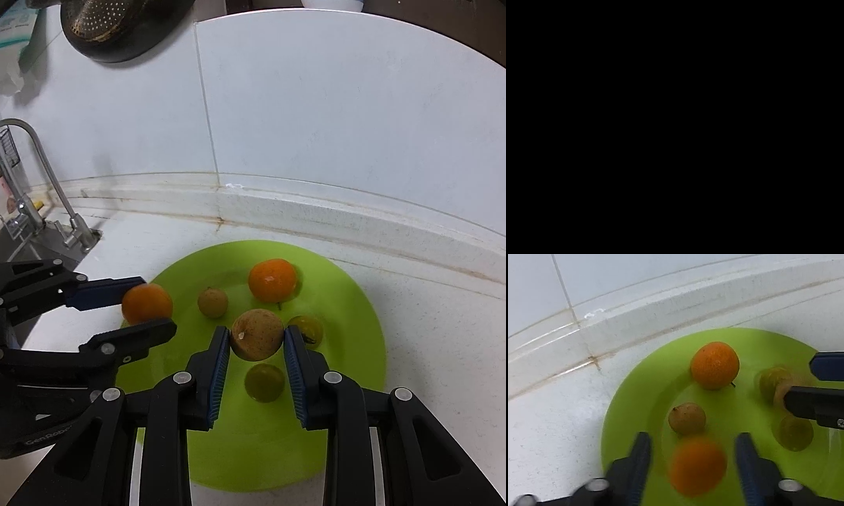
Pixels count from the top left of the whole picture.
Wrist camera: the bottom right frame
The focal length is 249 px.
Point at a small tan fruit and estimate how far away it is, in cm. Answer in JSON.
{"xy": [687, 418], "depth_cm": 17.6}
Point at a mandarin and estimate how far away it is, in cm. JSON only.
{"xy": [714, 364], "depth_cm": 19.5}
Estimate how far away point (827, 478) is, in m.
0.15
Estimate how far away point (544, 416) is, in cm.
21.0
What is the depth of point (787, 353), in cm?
22.6
